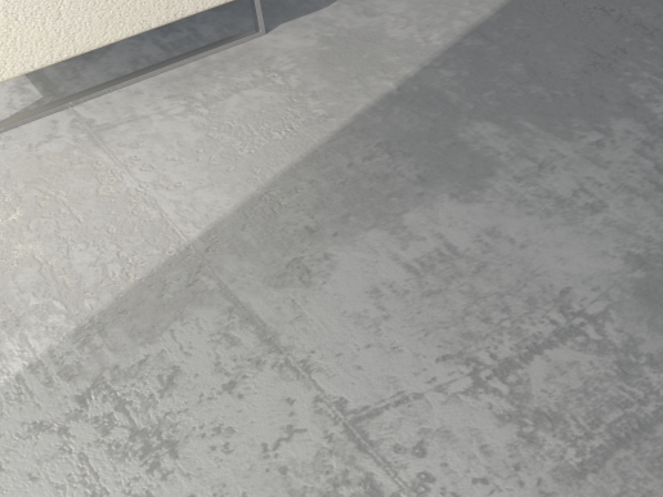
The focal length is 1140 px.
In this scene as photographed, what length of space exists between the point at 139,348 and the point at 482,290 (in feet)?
2.15

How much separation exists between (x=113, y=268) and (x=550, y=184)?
3.06ft

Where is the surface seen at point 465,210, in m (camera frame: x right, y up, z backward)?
(0.28, 0.08, -2.40)

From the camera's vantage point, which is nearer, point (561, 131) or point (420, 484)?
point (420, 484)

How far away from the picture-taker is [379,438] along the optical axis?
6.37ft

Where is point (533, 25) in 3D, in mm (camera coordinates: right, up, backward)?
(537, 595, -2986)

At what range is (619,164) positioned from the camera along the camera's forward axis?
2.45 meters

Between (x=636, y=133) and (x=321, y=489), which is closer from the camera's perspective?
(x=321, y=489)

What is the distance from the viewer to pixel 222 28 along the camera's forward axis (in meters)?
3.18

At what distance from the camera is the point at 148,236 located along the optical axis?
2468 mm

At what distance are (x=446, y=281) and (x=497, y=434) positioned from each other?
41 centimetres

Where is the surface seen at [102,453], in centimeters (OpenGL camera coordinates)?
(-39, -35, -200)

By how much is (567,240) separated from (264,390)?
684mm

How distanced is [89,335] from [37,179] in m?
0.59

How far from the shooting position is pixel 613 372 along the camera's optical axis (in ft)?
6.49

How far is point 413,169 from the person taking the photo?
8.33 ft

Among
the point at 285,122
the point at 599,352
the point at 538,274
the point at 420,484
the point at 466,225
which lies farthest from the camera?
the point at 285,122

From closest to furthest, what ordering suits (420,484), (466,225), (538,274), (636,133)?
(420,484)
(538,274)
(466,225)
(636,133)

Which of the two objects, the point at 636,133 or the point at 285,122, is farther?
the point at 285,122

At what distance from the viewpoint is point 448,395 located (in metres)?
1.99

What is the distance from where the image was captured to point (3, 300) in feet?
7.75

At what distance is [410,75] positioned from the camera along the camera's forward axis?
286 centimetres

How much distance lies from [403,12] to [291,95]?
491 mm
